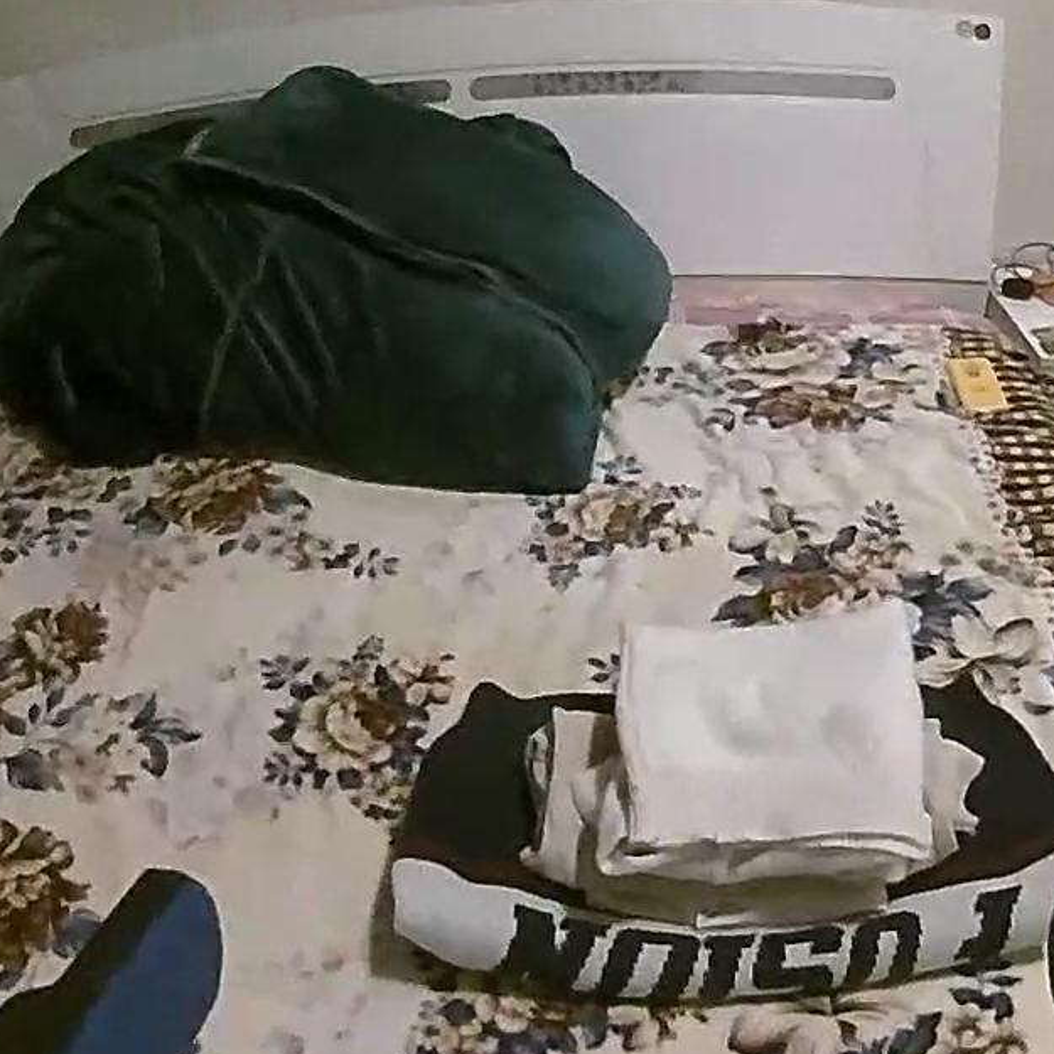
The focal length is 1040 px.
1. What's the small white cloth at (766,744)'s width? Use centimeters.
21.1 cm.
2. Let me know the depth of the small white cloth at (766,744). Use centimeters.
70.9 cm.
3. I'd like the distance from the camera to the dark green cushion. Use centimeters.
118.8 cm.
